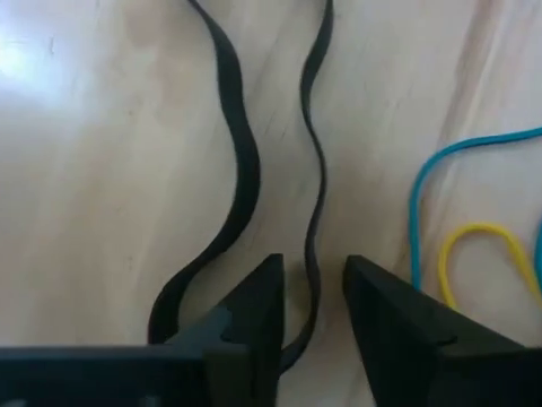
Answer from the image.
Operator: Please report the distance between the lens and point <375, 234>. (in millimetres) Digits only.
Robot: 101
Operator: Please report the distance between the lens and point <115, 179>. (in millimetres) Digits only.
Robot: 116
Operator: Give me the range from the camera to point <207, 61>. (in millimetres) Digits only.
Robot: 110
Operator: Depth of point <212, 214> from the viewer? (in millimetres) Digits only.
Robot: 110
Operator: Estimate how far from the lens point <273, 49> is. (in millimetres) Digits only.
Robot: 107
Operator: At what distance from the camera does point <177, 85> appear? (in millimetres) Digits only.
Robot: 112
